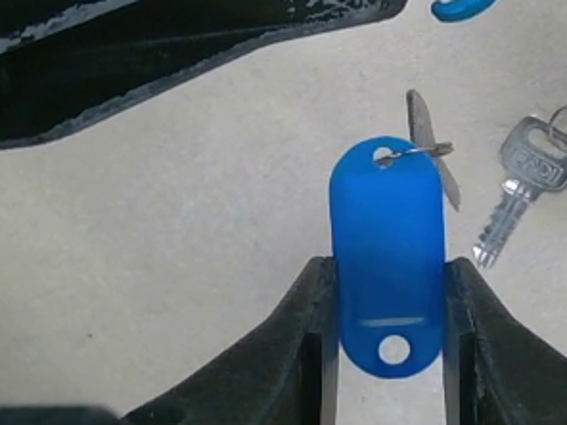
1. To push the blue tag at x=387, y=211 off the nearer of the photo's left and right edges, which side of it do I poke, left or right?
left
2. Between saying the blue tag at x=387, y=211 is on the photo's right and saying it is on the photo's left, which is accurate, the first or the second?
the first
